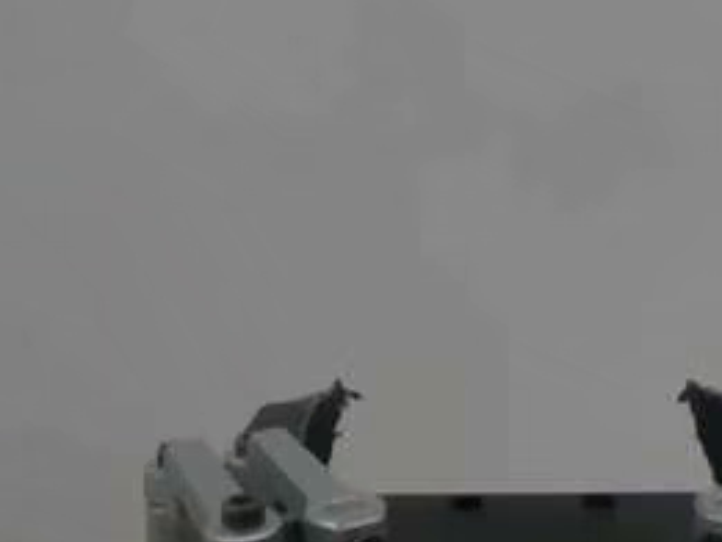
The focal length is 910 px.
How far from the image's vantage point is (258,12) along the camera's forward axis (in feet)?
2.02

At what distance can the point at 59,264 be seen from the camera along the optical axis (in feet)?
2.12

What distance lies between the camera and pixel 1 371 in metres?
0.66

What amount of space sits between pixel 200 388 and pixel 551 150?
0.29 meters

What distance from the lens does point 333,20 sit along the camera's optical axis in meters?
0.61

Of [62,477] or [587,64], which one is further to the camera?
[62,477]

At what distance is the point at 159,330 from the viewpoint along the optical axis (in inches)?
25.57

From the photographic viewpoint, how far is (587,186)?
622mm

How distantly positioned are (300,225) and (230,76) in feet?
0.36

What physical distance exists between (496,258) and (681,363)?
0.509 feet

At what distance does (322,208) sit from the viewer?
2.075ft

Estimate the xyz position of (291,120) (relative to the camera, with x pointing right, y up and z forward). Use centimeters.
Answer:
(-4.6, 10.3, 62.4)

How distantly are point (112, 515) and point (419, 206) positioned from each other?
303mm

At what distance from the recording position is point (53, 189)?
0.64m

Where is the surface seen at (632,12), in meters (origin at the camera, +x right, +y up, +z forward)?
(0.188, 0.179, 0.603)

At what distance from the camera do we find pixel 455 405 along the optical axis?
65.0cm

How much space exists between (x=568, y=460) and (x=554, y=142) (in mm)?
228

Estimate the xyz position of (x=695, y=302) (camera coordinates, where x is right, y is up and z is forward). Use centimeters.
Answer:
(23.9, -2.3, 63.1)

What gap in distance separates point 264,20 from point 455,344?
0.26 meters
